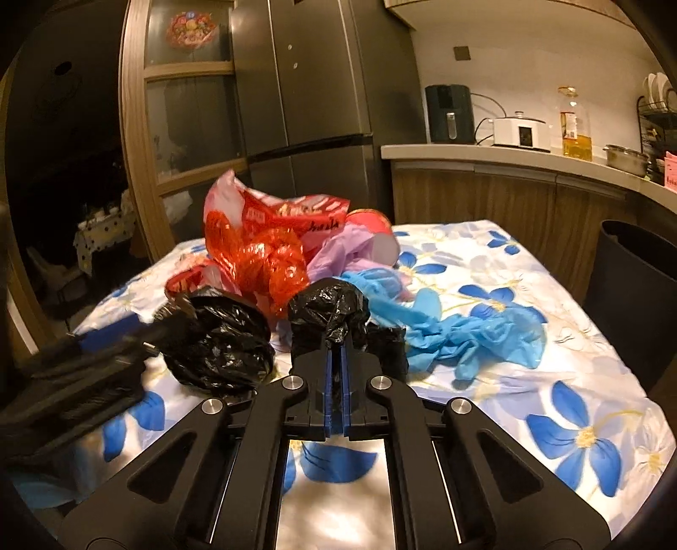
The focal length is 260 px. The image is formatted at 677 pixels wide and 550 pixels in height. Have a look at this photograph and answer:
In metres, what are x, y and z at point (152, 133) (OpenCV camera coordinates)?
(-0.848, -0.628, 0.843)

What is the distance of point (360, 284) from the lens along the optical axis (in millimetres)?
229

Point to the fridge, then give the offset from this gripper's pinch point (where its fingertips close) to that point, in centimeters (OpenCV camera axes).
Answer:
[305,85], offset (-11.5, -73.6, 66.6)

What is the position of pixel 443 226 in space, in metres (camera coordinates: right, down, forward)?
(0.217, -0.086, 0.482)

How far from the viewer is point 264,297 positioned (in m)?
0.20

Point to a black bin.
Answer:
(631, 271)

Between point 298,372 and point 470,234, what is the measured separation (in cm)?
44.8

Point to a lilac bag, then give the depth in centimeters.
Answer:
[347,254], 26.1 centimeters

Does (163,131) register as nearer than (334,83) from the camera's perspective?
No

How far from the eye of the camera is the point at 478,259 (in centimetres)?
34.2

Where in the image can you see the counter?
(508,155)

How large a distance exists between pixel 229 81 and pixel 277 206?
1.35m

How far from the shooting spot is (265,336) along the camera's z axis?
0.579 ft

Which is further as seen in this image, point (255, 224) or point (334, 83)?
point (334, 83)

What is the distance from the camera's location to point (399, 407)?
6.7cm

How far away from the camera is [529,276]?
271 mm

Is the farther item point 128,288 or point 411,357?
point 128,288

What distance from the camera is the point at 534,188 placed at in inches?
23.85

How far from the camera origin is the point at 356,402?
0.247ft

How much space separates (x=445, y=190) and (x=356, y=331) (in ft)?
2.77

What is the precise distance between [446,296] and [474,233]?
263 millimetres
